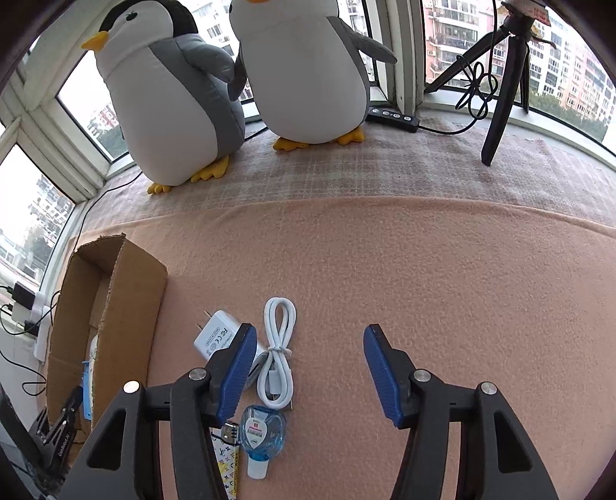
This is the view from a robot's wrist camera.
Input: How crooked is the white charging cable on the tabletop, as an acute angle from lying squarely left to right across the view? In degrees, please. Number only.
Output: 87
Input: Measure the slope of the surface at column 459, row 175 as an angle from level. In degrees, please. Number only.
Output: 0
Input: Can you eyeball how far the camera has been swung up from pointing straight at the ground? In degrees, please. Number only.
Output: 33
